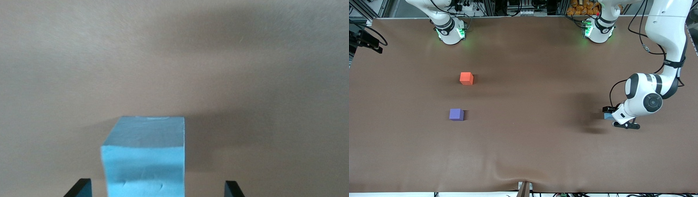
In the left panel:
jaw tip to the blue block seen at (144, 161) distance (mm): 28
